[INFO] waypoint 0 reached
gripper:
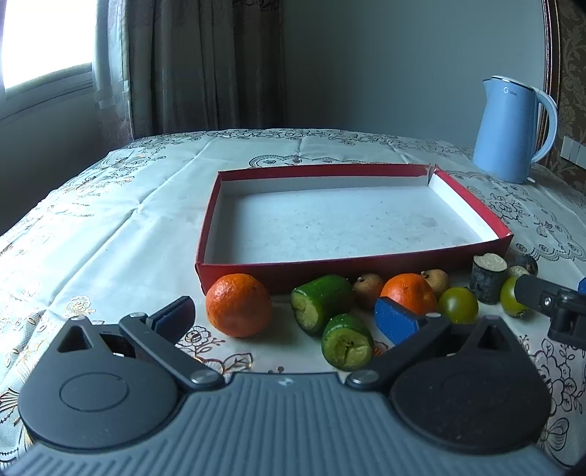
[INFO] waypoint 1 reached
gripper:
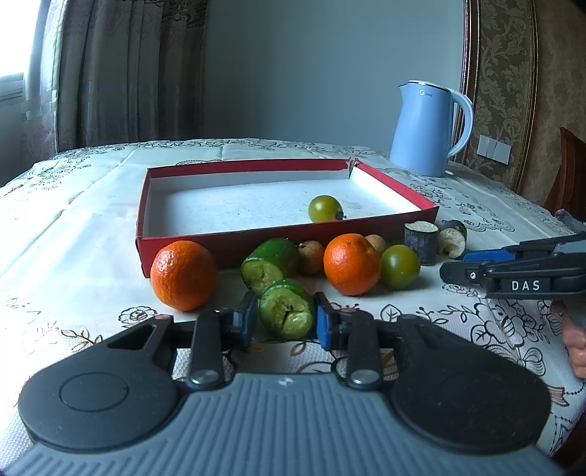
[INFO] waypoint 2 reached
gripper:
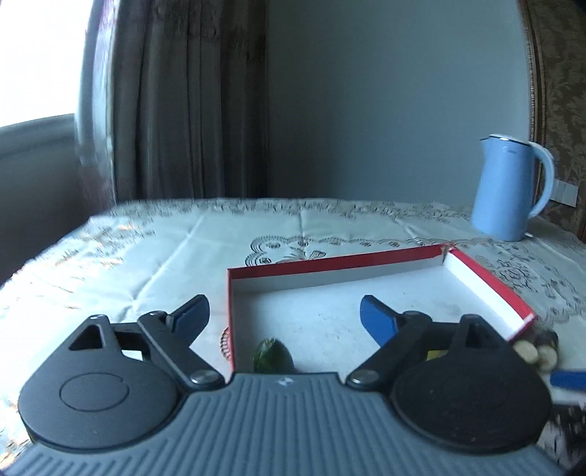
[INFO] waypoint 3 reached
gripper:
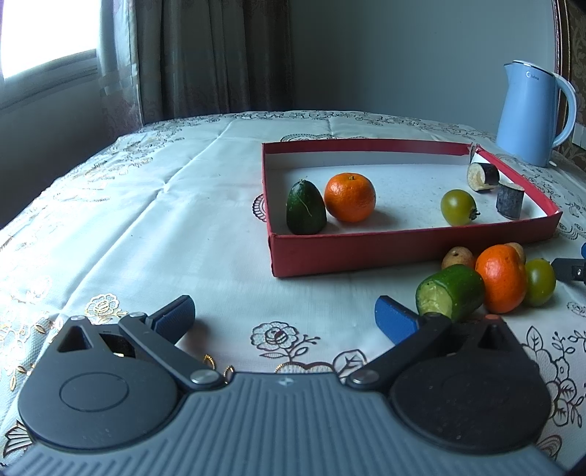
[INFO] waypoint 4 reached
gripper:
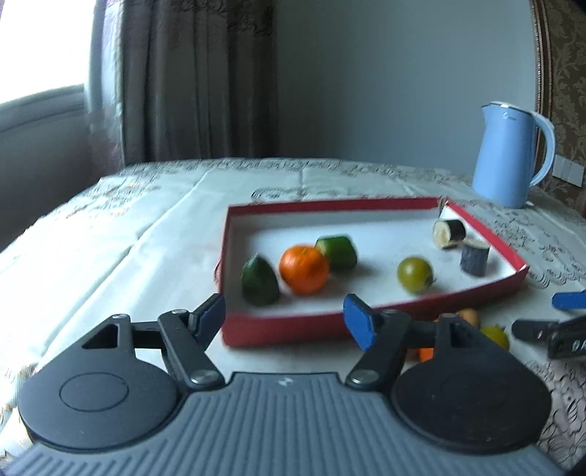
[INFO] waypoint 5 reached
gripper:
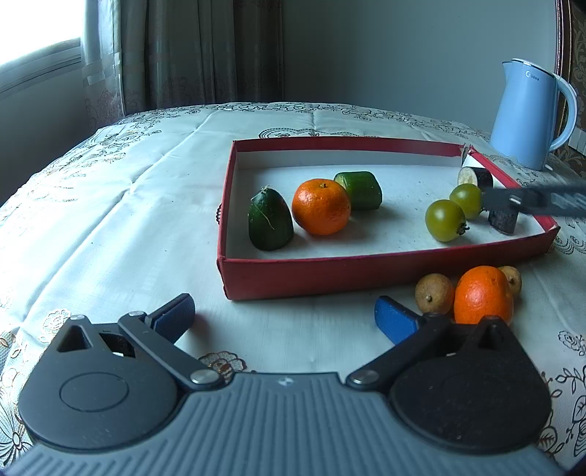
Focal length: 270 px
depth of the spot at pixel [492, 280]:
11.8 cm
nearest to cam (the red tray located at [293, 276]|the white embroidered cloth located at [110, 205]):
The red tray
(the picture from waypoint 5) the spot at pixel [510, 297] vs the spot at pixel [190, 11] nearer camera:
The spot at pixel [510, 297]
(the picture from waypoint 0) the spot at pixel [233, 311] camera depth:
16.0 cm
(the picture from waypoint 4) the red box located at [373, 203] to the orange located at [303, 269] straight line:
18.2 cm
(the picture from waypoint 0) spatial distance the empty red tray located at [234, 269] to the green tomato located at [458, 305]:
16.3 cm
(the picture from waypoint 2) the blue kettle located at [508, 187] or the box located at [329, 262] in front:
The box
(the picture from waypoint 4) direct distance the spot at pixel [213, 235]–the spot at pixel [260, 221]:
6.0 cm
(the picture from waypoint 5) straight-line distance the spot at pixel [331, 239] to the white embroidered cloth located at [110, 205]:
22.1 cm
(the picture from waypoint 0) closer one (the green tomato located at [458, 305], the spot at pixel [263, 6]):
The green tomato located at [458, 305]
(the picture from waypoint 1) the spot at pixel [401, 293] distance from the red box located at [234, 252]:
12.9 cm
